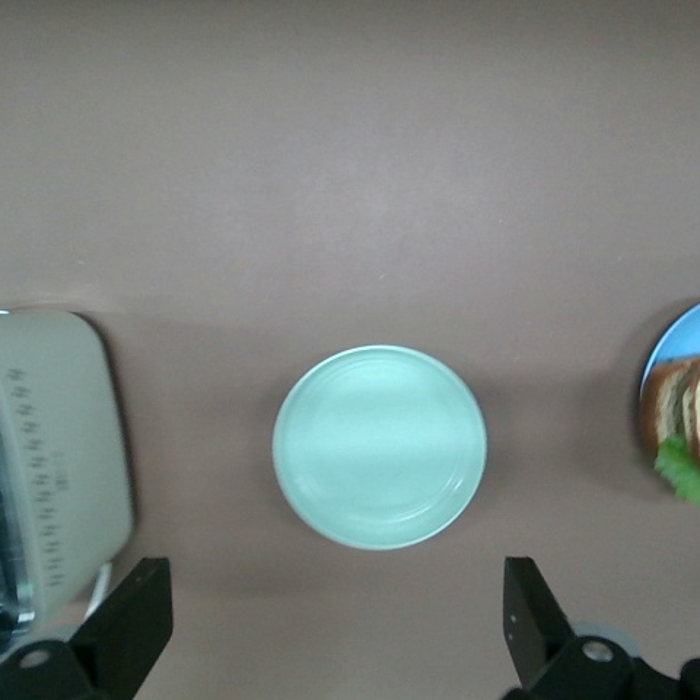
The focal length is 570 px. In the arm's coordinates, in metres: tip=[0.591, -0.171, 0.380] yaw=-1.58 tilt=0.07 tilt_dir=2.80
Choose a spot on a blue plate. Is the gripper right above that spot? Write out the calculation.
Blue plate: at (378, 433)
Going straight down, the gripper lands at: (373, 360)
Error right in the image ~ 0.003 m
Error up in the image ~ -0.073 m
Image right, in the arm's axes = (cos(yaw), sin(yaw)) = (cos(-1.58), sin(-1.58)) = (-0.009, -1.000)
Image up, in the arm's axes = (-sin(yaw), cos(yaw)) = (1.000, -0.009)
Move = error right * image right + error up * image up = 0.003 * (-0.009, -1.000) + (-0.073) * (1.000, -0.009) = (-0.073, -0.002) m
Target = tip + move = (0.591, -0.171) + (-0.073, -0.002) = (0.518, -0.173) m
Length of the move = sqrt((-0.073)**2 + (-0.002)**2) = 0.073 m
Lined up (within 0.02 m)? 0.073 >= 0.02, so no
